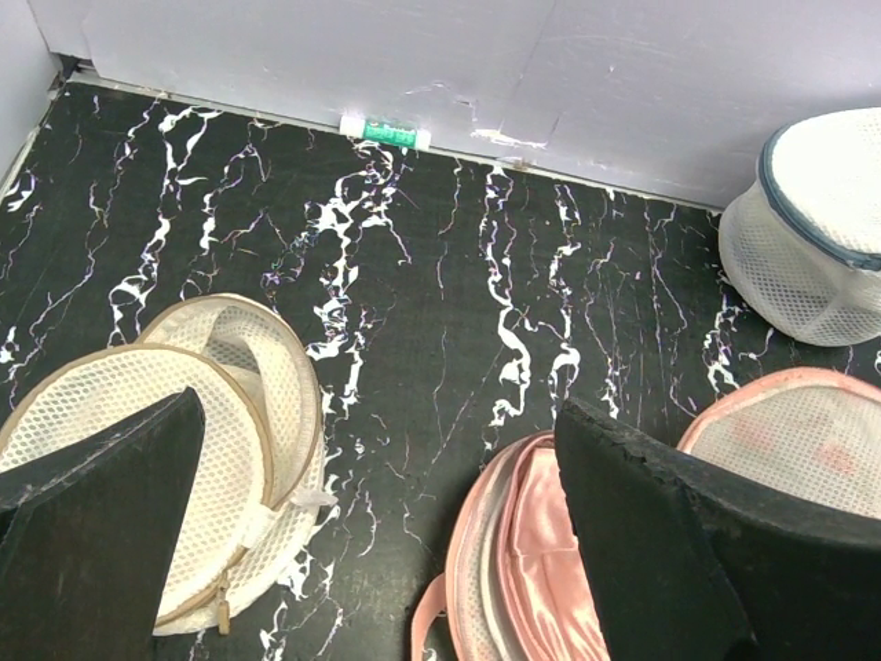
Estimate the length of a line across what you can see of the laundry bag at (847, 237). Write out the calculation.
True size: about 18.1 cm
Edges: (847, 110), (847, 344)
Size in pixels = 344 - 110 = 234 px
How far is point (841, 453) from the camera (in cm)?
35.6
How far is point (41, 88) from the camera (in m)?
0.50
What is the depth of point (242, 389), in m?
0.37
